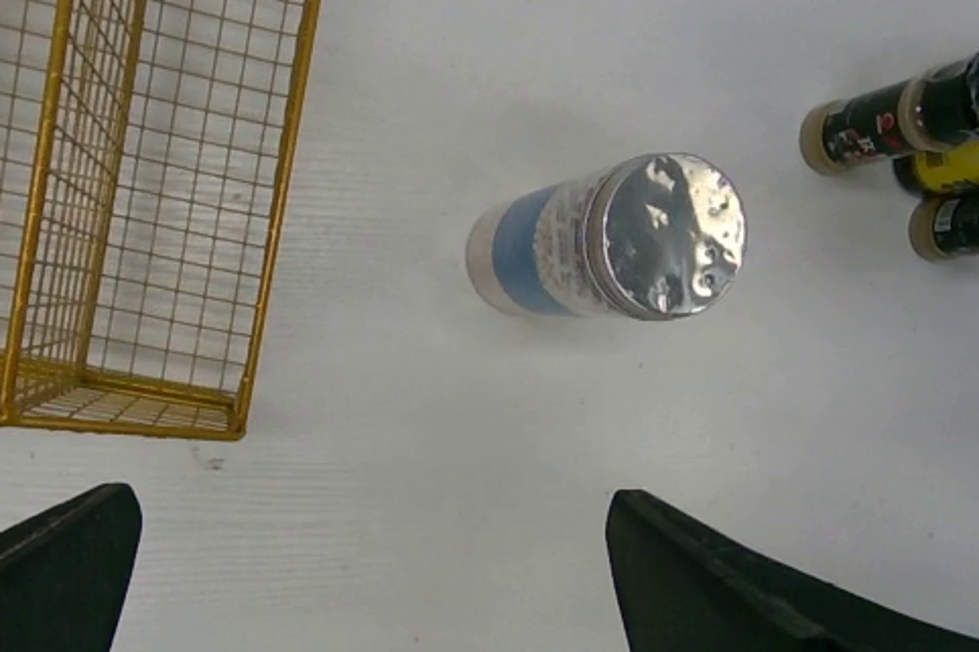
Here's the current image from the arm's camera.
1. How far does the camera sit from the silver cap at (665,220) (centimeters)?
The camera is 26.9 cm from the silver cap at (665,220).
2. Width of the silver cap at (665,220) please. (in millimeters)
About 57 mm.
